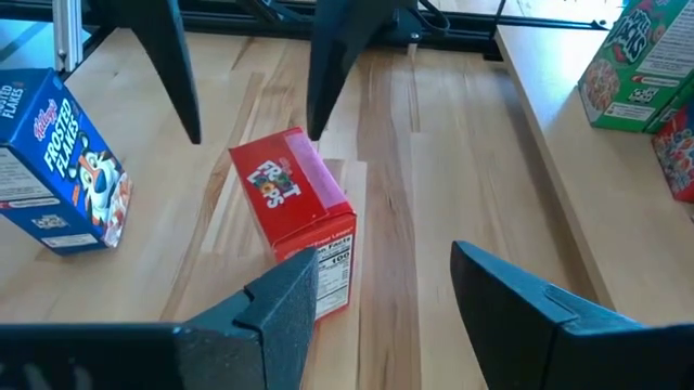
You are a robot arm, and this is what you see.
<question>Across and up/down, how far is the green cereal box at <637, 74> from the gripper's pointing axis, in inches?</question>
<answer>right: 8.6, then up: 1.9</answer>
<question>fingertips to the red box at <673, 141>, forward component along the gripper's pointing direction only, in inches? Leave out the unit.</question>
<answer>7.5</answer>
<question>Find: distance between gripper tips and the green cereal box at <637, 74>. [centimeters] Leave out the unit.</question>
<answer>30.2</answer>
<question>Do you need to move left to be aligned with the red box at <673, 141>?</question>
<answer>No.</answer>
